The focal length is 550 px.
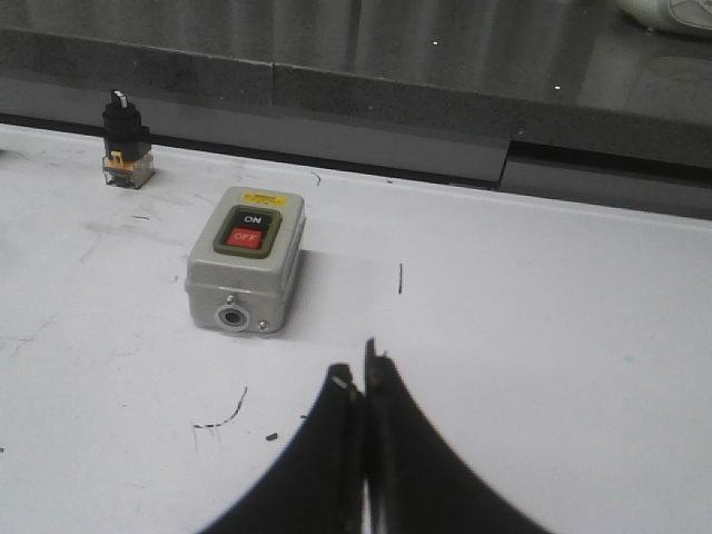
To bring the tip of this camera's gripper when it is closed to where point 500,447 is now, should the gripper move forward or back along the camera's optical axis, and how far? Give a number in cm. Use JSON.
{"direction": "forward", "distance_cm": 17.3}

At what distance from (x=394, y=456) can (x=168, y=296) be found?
0.308 meters

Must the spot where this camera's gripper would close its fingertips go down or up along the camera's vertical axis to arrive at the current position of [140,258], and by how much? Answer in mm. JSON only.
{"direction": "up", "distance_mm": 29}

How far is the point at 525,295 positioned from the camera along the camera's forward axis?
0.404 metres

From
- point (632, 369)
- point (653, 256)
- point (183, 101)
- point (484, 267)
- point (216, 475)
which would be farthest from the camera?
point (183, 101)

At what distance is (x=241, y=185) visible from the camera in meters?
0.491

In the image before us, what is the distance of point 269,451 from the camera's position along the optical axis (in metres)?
0.273

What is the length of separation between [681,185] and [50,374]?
0.545 m

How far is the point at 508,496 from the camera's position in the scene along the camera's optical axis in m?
0.267

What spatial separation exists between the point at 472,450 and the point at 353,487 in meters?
0.234

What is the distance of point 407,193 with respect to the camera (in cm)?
51.7

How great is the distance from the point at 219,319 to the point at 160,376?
46 mm

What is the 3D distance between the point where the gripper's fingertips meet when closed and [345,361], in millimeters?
215

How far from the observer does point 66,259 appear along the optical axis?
0.377m

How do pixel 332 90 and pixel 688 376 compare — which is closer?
pixel 688 376

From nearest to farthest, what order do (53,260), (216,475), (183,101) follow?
(216,475) < (53,260) < (183,101)

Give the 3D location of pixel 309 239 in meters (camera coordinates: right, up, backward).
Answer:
(-0.034, 0.011, -0.434)

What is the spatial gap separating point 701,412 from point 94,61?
0.535 meters

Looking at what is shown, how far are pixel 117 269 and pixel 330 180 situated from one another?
21.5 centimetres

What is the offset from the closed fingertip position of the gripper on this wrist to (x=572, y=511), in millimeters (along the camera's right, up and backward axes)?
(102, -91, -148)

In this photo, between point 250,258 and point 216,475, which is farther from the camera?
point 250,258

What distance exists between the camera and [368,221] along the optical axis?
1.528 ft

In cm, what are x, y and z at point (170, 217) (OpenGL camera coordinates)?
(-14.4, 2.9, -43.6)

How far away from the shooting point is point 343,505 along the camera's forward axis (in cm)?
6.5

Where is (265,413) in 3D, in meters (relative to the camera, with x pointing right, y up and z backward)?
(-0.046, -0.084, -0.291)

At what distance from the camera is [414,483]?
0.229ft

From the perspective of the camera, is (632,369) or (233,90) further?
(233,90)
